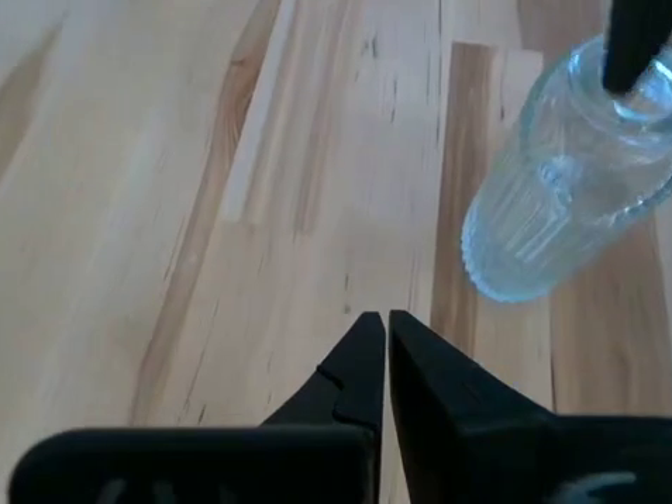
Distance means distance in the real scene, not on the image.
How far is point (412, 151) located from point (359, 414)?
15.5 cm

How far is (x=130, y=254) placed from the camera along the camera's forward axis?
179mm

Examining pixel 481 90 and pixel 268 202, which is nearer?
pixel 268 202

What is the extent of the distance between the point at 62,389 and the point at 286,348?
0.079 meters

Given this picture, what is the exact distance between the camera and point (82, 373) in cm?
16.1

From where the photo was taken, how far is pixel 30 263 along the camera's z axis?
177 millimetres

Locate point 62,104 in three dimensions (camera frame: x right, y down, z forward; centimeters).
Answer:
(-12.4, -6.7, 20.8)

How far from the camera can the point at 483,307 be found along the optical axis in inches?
6.71

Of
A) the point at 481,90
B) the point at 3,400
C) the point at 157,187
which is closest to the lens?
the point at 3,400

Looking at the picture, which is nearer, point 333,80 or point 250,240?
point 250,240

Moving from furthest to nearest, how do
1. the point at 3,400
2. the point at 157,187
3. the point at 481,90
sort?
the point at 481,90 → the point at 157,187 → the point at 3,400

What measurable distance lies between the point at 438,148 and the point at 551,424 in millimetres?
175

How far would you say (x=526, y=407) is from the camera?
6.1cm

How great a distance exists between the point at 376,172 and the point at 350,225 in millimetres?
28

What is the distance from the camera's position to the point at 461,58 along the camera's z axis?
21.9 cm

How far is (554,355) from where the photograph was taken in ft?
0.536

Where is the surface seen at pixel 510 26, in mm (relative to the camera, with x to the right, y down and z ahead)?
(88, -114, 228)

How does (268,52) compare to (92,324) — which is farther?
(268,52)

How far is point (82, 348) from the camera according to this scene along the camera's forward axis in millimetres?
164

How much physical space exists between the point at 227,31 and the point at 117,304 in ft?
0.469

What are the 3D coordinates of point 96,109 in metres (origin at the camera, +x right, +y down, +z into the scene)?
(-0.108, -0.065, 0.207)

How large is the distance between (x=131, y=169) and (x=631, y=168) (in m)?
0.180

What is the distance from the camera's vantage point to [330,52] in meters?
0.221
